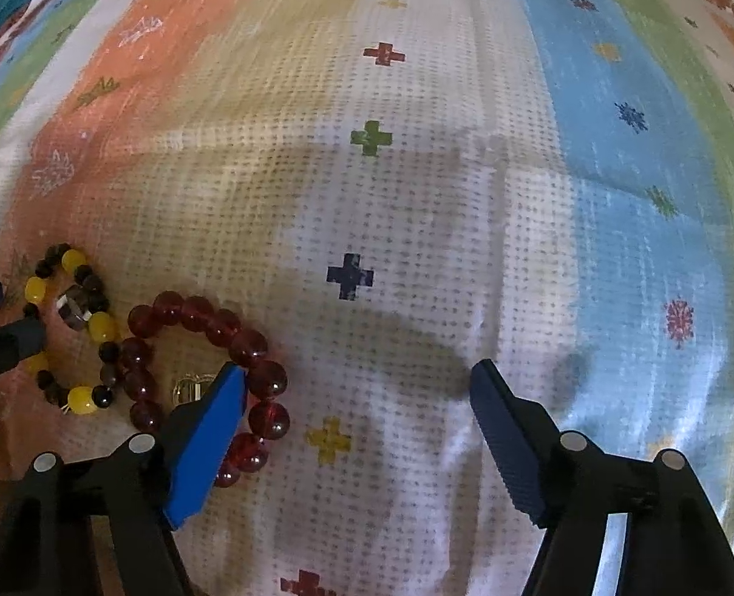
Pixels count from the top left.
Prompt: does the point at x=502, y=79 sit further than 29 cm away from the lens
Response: No

